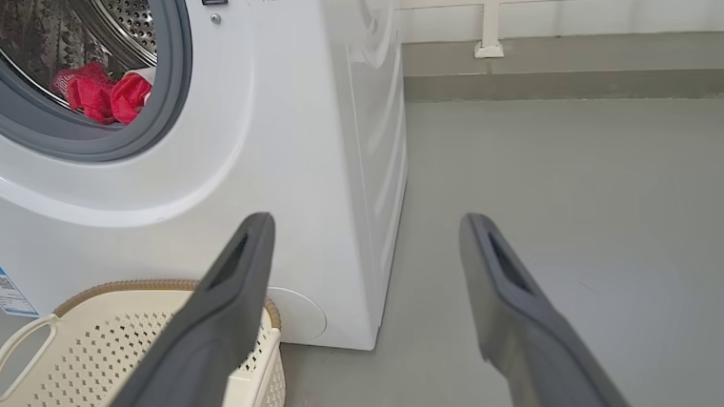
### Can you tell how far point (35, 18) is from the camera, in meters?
approx. 0.687 metres

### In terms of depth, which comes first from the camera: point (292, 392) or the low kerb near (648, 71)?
point (292, 392)

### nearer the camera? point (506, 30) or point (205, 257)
point (205, 257)

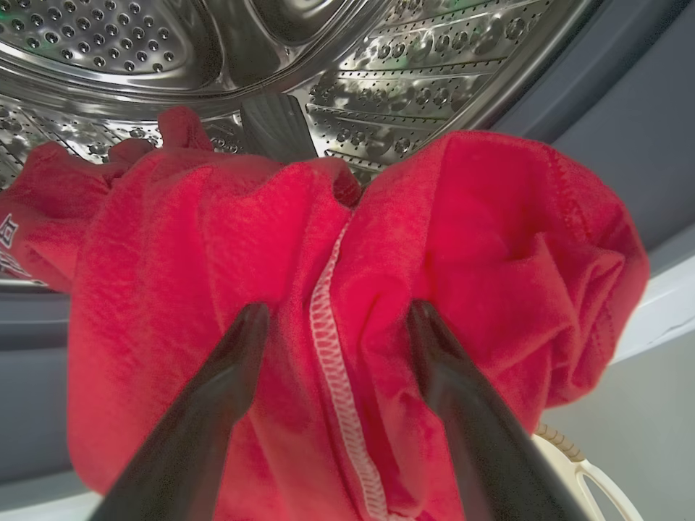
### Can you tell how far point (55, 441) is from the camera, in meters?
approx. 0.128 metres

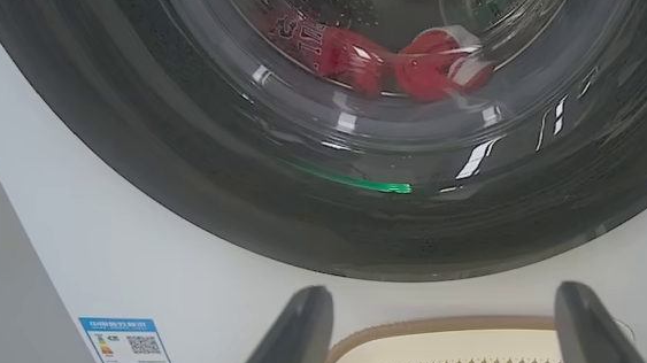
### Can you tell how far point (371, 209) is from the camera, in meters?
approx. 0.398 metres

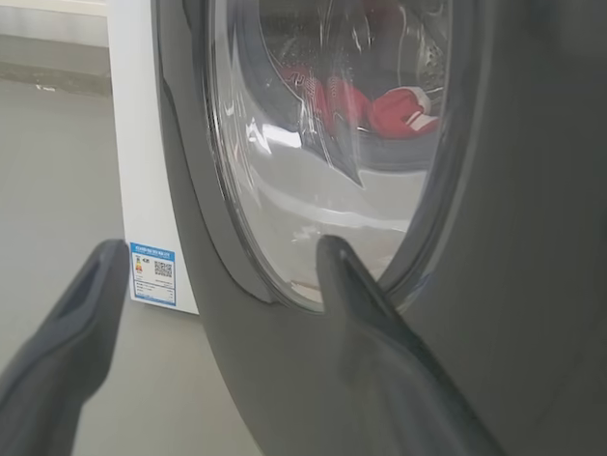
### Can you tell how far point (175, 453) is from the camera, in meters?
approx. 0.545 metres

